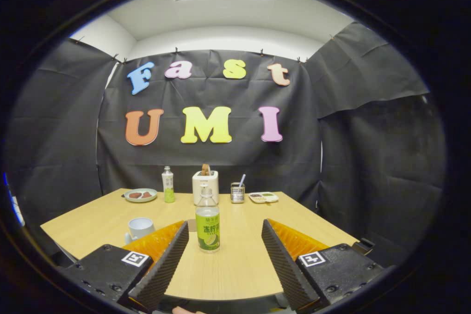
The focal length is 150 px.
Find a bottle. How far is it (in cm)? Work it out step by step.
Pixel: (207, 210)
Opposite edges: (195, 218), (219, 218)
Apparent size = 219 − 195 = 24 px
Actual size ≈ 5.6 cm
Depth = focal length × actual size / apparent size = 150 × 5.6 / 24 = 35.0 cm
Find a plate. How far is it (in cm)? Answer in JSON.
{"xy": [142, 190], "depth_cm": 83.9}
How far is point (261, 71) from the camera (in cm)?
101.7
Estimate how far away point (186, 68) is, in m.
0.96
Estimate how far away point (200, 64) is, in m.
0.98
